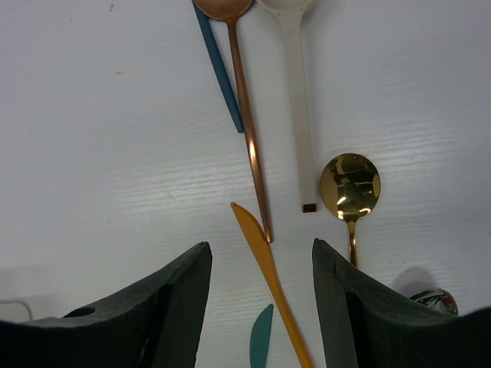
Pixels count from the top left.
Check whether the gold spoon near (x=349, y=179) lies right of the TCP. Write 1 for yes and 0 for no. 1
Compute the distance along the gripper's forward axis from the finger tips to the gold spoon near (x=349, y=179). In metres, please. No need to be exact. Looks like 0.07 metres.
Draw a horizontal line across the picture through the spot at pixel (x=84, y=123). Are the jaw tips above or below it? In the picture, the jaw tips are below the spot at pixel (x=84, y=123).
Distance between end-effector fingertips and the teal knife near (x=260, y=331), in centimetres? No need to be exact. Distance is 13 centimetres.
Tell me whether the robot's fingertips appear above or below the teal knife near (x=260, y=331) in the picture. The robot's fingertips appear above the teal knife near (x=260, y=331) in the picture.
